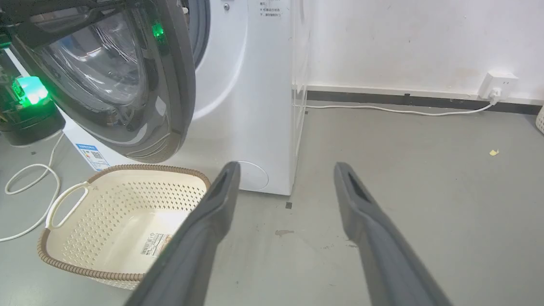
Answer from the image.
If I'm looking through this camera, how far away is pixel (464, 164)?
70.3cm
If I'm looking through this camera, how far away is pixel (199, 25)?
38.7cm
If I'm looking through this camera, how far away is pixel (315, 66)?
92.3cm
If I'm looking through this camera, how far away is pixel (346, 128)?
86.9cm
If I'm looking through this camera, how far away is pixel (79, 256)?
49.5cm
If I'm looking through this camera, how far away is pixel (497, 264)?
48.3cm
